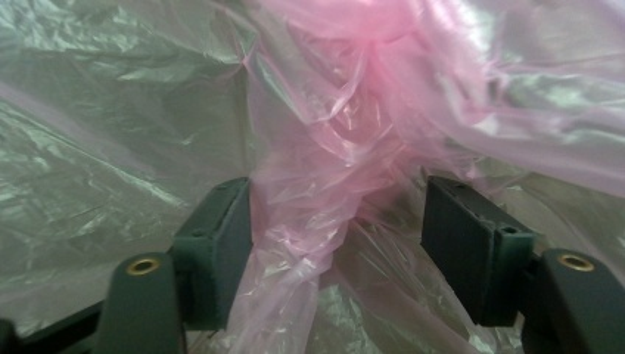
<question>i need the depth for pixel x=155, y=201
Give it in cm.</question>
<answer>11.6 centimeters</answer>
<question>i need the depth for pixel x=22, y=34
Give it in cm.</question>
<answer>12.2 centimeters</answer>
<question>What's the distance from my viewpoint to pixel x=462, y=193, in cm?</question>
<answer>8.0 centimeters</answer>
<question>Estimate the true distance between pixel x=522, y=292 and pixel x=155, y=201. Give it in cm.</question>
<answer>11.3 centimeters</answer>
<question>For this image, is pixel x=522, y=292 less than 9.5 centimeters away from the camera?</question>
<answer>yes</answer>
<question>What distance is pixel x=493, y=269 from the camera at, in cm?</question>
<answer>6.2 centimeters</answer>
